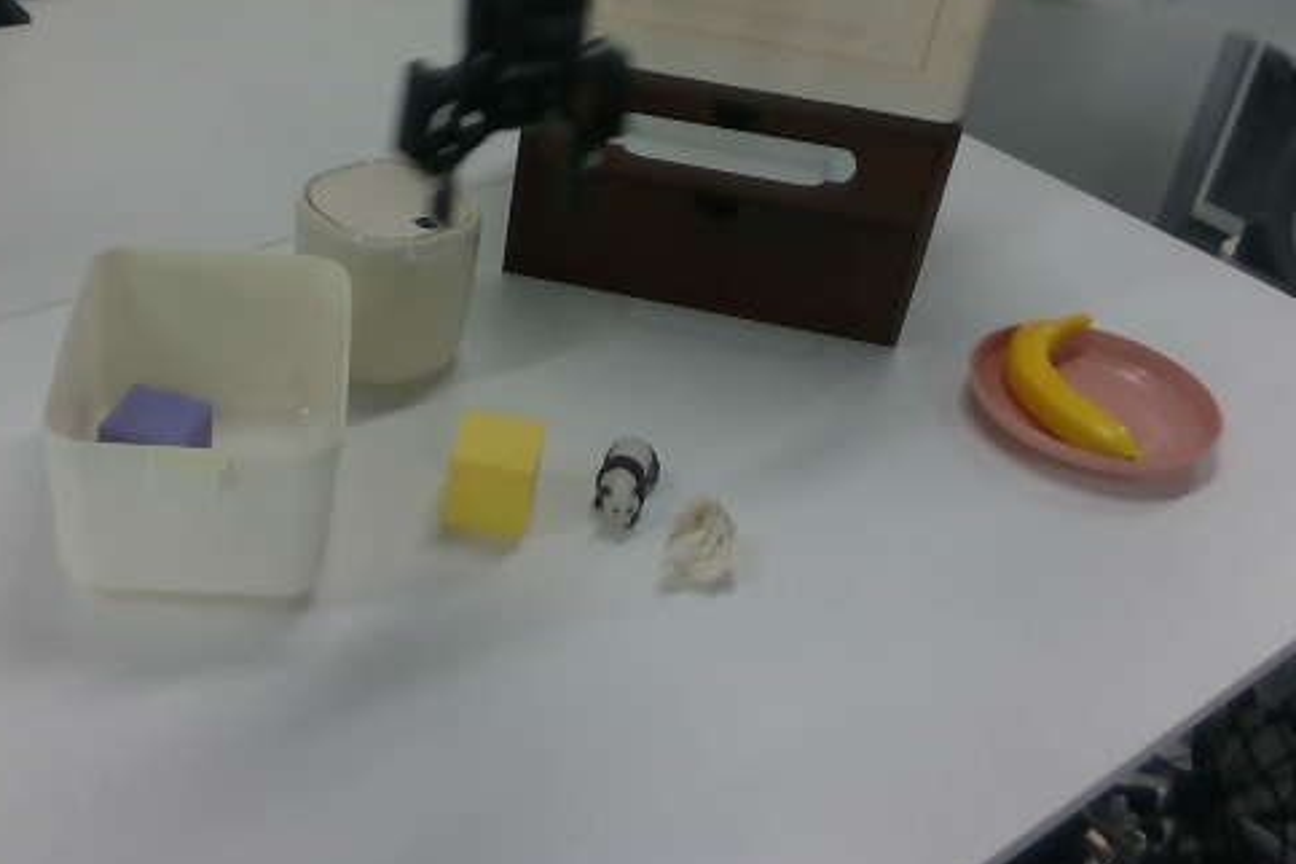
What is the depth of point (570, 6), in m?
0.914
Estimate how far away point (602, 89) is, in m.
1.004
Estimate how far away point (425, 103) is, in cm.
93.4
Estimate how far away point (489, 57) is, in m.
0.942
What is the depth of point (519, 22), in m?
0.913
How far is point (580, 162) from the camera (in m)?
1.014
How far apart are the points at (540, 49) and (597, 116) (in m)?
0.108
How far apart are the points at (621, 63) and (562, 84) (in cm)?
4.5
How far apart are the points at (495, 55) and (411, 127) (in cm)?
6.9
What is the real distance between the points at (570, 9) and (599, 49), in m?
0.074
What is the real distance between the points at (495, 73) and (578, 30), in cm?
5.5
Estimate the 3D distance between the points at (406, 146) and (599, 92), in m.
0.132
